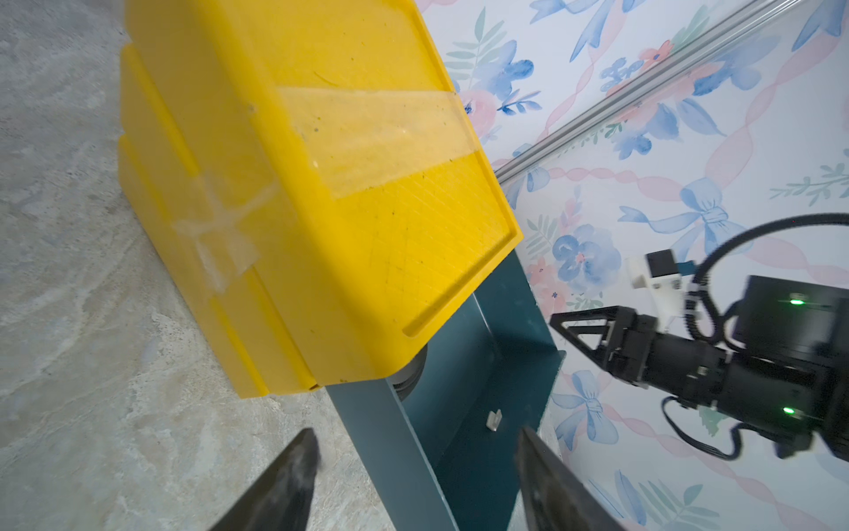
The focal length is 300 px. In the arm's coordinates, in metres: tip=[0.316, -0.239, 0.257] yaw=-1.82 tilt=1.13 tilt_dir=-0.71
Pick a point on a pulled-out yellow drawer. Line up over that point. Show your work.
Pulled-out yellow drawer: at (307, 179)
Going straight down, the gripper lands at: (224, 435)
Error right in the image ≈ -0.044 m (measured parallel to the ground, though from here the point appears right of the landing spot)
Error up in the image ≈ 0.087 m
Image right, in the arm's axes = (cos(yaw), sin(yaw)) = (cos(-1.82), sin(-1.82)) = (-0.247, -0.969)
Image up, in the arm's axes = (-sin(yaw), cos(yaw)) = (0.969, -0.247)
Move = error right * image right + error up * image up = -0.044 * (-0.247, -0.969) + 0.087 * (0.969, -0.247) = (0.095, 0.021) m
Target = tip + move = (0.316, -0.239) + (0.095, 0.021) = (0.411, -0.218) m
Distance to move = sqrt(0.095^2 + 0.021^2) = 0.097 m
Already lined up (within 0.02 m)? 0.097 >= 0.02, so no
